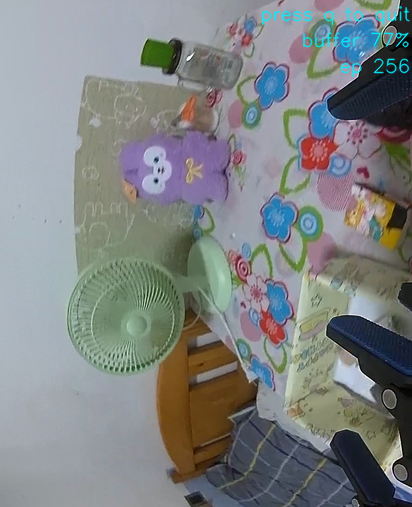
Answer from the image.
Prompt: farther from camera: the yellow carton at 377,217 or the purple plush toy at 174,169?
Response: the purple plush toy

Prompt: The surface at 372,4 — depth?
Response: around 20.8 cm

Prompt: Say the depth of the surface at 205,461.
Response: around 110.4 cm

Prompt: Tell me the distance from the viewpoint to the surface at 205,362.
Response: around 86.0 cm

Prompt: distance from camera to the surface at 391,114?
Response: around 21.5 cm

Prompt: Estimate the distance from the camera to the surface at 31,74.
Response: around 41.8 cm

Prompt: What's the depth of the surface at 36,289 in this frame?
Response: around 58.3 cm

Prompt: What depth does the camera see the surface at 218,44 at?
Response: around 53.0 cm

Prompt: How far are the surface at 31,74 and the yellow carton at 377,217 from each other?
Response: around 65.8 cm

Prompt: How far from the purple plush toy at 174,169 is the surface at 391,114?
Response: around 39.3 cm

